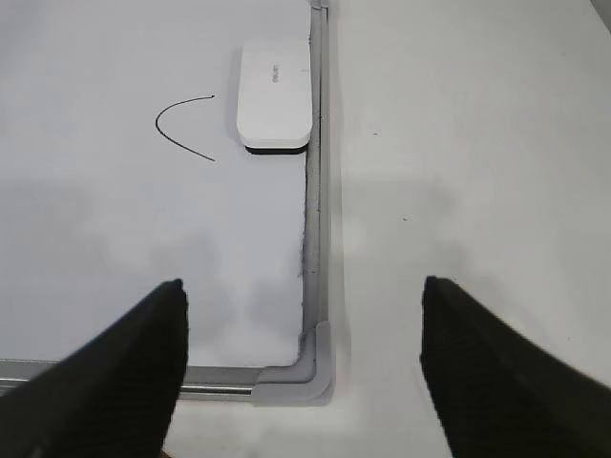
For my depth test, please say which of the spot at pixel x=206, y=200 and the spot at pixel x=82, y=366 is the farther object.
The spot at pixel x=206, y=200
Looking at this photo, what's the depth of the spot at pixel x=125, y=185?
Approximately 367 mm
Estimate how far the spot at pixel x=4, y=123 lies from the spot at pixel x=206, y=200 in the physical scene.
Approximately 196 mm
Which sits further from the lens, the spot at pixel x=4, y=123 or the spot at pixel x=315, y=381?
The spot at pixel x=4, y=123
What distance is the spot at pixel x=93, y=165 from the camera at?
Approximately 378 mm
